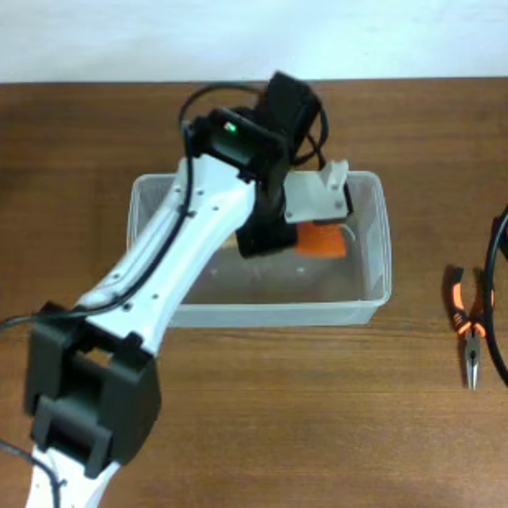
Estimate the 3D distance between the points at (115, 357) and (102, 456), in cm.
9.5
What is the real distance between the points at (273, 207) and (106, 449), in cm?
30.4
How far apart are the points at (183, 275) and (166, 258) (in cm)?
1.8
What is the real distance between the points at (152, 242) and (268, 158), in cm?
12.5
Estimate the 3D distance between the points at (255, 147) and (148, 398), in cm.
22.3
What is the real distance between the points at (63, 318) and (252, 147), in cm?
21.2
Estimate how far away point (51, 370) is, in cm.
54.9
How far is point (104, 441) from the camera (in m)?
0.56
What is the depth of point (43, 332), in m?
0.53
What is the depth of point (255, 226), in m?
0.78
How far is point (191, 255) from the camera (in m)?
0.57
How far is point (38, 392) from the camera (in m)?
0.57
